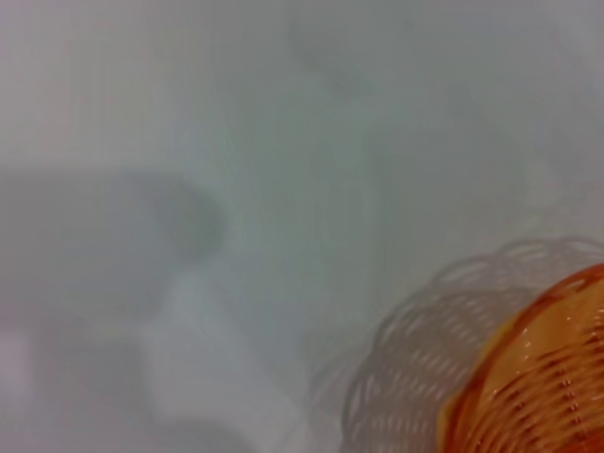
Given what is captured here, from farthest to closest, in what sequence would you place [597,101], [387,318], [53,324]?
[597,101] > [387,318] > [53,324]

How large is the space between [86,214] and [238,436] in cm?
8.9

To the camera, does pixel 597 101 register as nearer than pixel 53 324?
No

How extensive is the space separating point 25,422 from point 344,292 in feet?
0.368

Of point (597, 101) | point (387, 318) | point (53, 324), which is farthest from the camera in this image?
point (597, 101)

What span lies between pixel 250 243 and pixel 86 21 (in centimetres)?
9.9

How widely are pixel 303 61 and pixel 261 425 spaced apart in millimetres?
138

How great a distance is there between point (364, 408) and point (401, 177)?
0.294 ft

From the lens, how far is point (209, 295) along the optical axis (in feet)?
0.652

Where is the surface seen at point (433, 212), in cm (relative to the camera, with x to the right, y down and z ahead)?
(5.5, -0.6, 23.1)

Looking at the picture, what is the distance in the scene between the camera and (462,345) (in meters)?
0.222

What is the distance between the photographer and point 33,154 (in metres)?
0.192

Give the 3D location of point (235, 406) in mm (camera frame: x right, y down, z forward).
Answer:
(-20, 59, 193)

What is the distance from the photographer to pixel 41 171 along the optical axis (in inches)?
7.55

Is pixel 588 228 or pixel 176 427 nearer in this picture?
pixel 176 427

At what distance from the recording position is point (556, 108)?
0.260 m

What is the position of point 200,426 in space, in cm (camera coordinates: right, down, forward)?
(-3.1, 6.4, 18.9)

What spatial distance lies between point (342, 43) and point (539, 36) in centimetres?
9.9

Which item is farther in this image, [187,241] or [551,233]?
[551,233]

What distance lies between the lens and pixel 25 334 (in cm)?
18.0

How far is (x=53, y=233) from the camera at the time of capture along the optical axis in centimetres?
18.9

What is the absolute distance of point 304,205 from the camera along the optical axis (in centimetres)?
21.6

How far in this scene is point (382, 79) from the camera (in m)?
0.238
